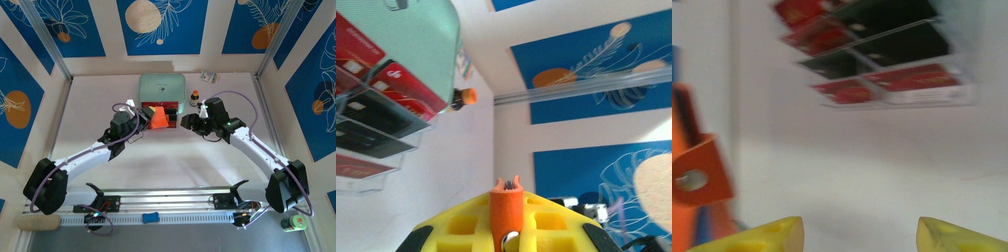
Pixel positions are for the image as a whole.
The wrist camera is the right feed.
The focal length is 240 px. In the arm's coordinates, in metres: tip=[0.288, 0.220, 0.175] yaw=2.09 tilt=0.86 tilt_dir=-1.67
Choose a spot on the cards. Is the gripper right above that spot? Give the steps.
Cards: at (906, 79)
Where the gripper would land: (984, 178)
Error right in the image ~ -0.063 m
Error up in the image ~ 0.094 m
Image right, in the arm's axes = (cos(yaw), sin(yaw)) = (cos(2.09), sin(2.09)) = (-0.496, 0.868)
Image up, in the arm's axes = (-sin(yaw), cos(yaw)) = (-0.868, -0.496)
Move = error right * image right + error up * image up = -0.063 * (-0.496, 0.868) + 0.094 * (-0.868, -0.496) = (-0.050, -0.101) m
New position = tip + move = (0.288, 0.220) + (-0.050, -0.101) = (0.238, 0.119) m
Length of the move = sqrt((-0.050)**2 + (-0.101)**2) = 0.113 m
Lined up (within 0.02 m)? 0.113 >= 0.02, so no
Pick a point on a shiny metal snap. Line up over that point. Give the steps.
Shiny metal snap: at (691, 178)
Where the gripper would land: (984, 178)
Error right in the image ~ -0.072 m
Error up in the image ~ 0.016 m
Image right, in the arm's axes = (cos(yaw), sin(yaw)) = (cos(2.09), sin(2.09)) = (-0.496, 0.868)
Image up, in the arm's axes = (-sin(yaw), cos(yaw)) = (-0.868, -0.496)
Move = error right * image right + error up * image up = -0.072 * (-0.496, 0.868) + 0.016 * (-0.868, -0.496) = (0.022, -0.070) m
New position = tip + move = (0.288, 0.220) + (0.022, -0.070) = (0.310, 0.150) m
Length of the move = sqrt(0.022**2 + (-0.070)**2) = 0.073 m
Lined up before moving (within 0.02 m)? 0.073 >= 0.02, so no
